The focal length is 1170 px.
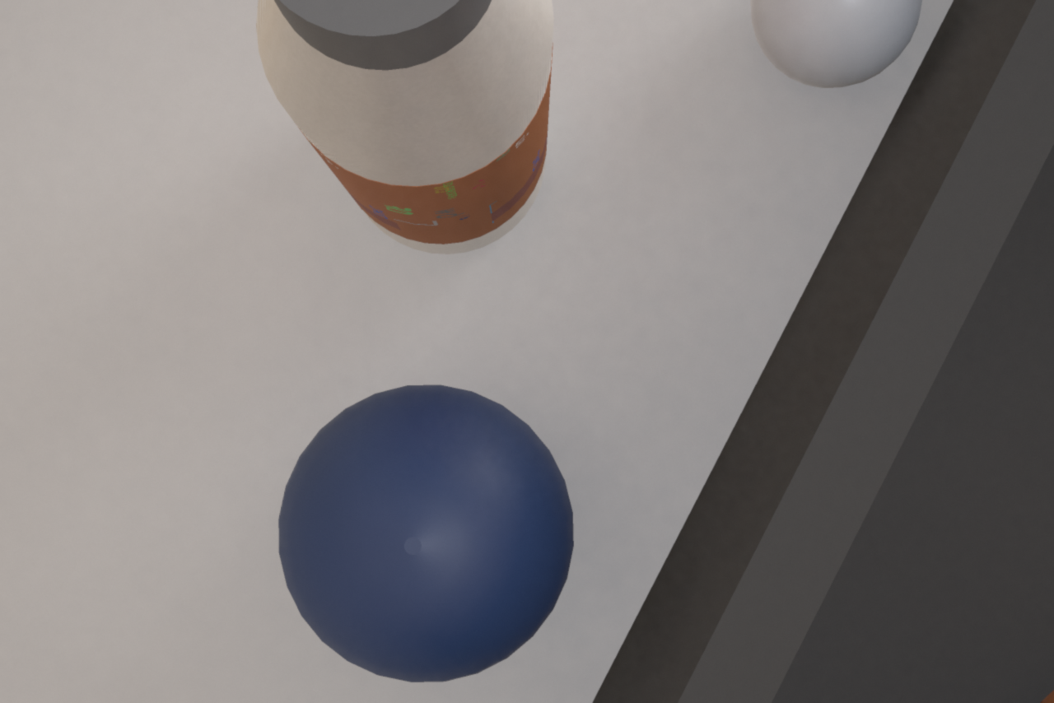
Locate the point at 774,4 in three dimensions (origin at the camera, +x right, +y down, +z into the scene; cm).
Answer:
(5.0, -7.0, 23.6)

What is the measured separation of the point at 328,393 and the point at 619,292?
0.222ft

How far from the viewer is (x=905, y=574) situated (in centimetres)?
25.2

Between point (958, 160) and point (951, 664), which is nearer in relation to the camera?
point (958, 160)

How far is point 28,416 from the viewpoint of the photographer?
25.7 cm

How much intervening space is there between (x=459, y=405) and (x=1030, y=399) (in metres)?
0.127

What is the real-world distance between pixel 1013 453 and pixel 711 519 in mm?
74

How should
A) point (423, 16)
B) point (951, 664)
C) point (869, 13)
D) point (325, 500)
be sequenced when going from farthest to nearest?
point (951, 664)
point (869, 13)
point (325, 500)
point (423, 16)

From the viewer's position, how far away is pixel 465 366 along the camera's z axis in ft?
0.845

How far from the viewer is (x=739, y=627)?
0.180 meters

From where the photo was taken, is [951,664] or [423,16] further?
[951,664]

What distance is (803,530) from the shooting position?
181 mm

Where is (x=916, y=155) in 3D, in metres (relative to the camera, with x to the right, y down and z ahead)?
(0.071, -0.036, 0.215)

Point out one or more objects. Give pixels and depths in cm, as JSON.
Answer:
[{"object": "ball", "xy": [426, 533], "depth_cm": 19.9}]

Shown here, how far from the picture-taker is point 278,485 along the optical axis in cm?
25.6

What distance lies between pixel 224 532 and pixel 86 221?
0.075 m

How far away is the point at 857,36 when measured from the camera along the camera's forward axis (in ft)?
0.758

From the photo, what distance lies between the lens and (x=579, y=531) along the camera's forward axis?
255mm
